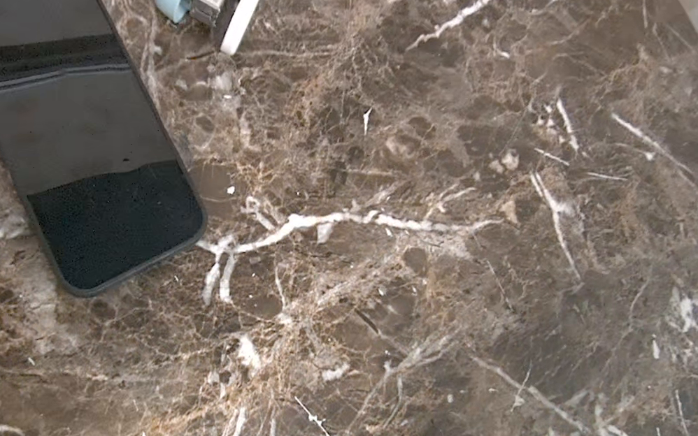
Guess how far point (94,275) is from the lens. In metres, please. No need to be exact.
0.18 m
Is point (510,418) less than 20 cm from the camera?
no
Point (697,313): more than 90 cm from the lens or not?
no
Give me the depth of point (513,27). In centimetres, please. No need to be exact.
40 cm
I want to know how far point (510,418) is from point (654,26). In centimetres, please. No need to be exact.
38 cm
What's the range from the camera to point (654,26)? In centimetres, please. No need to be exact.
50 cm
